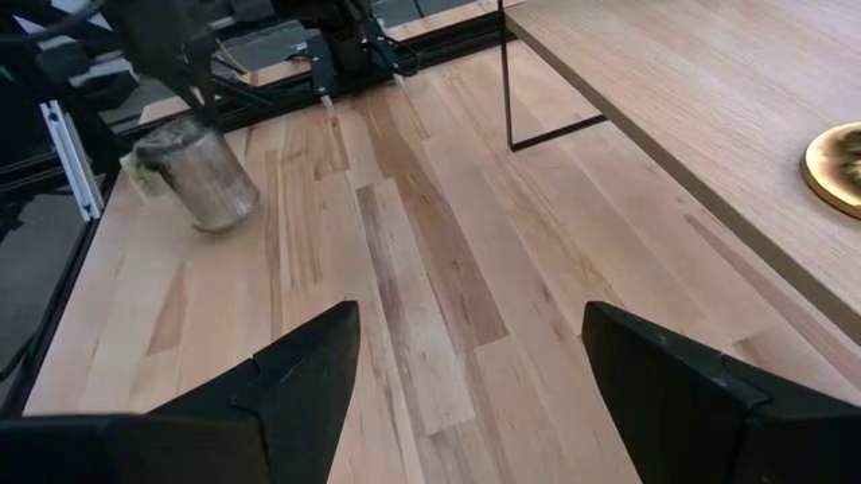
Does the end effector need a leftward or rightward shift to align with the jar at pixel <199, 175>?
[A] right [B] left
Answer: [B]
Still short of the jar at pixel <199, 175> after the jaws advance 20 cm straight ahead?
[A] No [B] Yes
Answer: [B]
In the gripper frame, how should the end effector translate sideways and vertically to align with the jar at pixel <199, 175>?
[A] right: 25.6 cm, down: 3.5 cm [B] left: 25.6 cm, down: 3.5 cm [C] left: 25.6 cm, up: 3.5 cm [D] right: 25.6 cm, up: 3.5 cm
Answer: [B]
